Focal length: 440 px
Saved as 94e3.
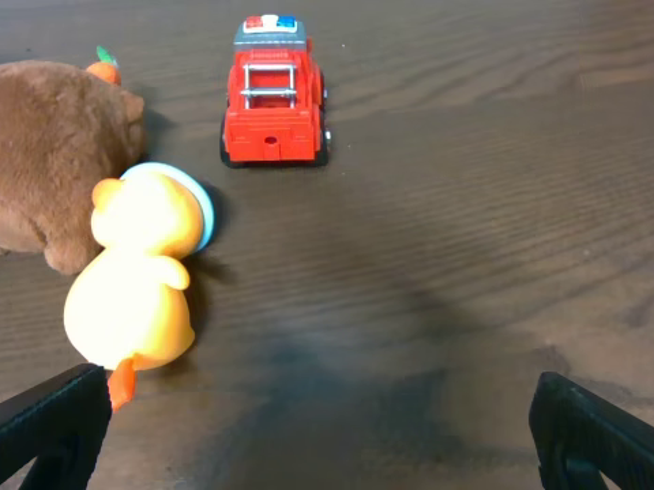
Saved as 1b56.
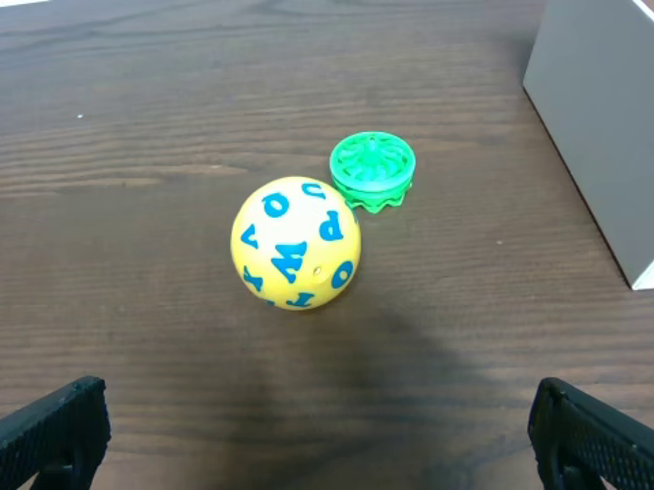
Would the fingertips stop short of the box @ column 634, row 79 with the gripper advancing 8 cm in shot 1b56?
yes
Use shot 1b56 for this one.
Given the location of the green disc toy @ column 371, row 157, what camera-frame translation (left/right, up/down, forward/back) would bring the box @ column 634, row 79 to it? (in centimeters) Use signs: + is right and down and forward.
(-11.9, +2.6, +6.1)
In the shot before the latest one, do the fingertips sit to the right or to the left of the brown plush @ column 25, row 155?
right
